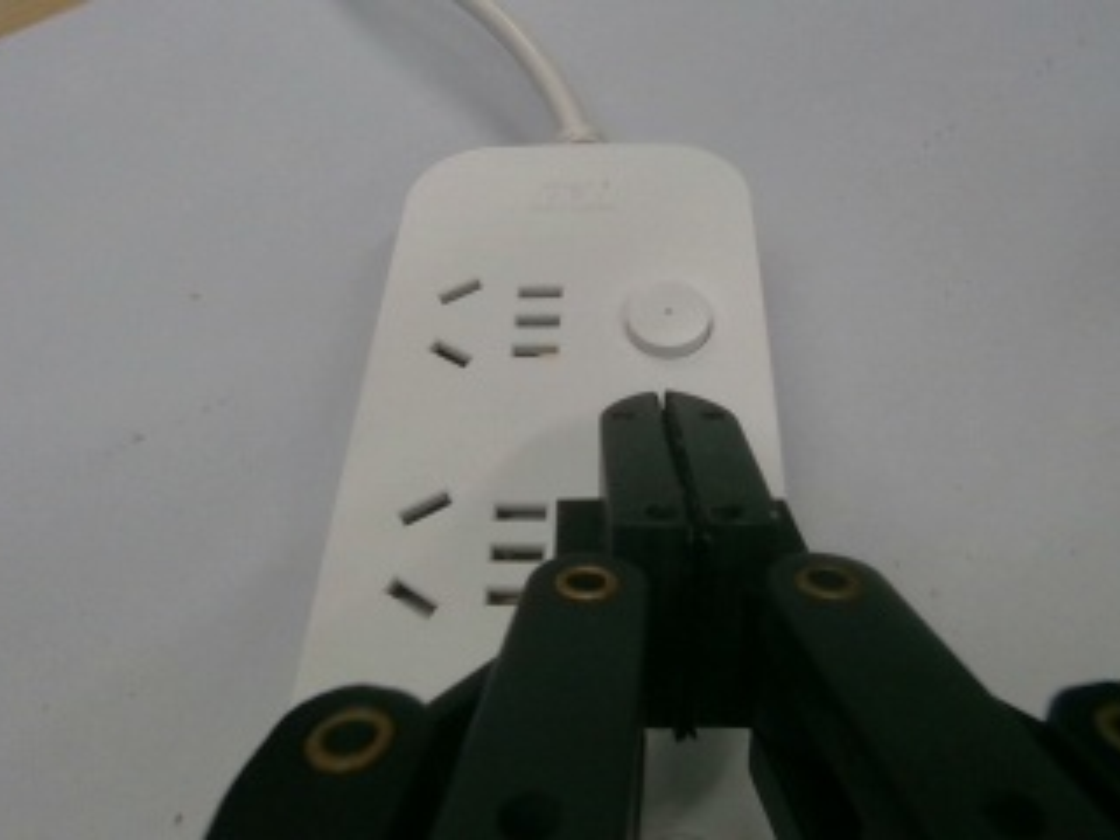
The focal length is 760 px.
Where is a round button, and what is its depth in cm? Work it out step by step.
Position in the image: (670, 313)
Edge pixels: (628, 320), (712, 320)
Apparent size = 712 − 628 = 84 px
Physical size ≈ 1.4 cm
Depth = focal length × physical size / apparent size = 760 × 1.4 / 84 = 12.7 cm
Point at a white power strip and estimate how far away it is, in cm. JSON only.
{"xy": [572, 299], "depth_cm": 13.3}
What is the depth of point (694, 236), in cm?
13.9
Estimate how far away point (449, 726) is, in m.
0.063
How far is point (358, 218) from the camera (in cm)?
19.0
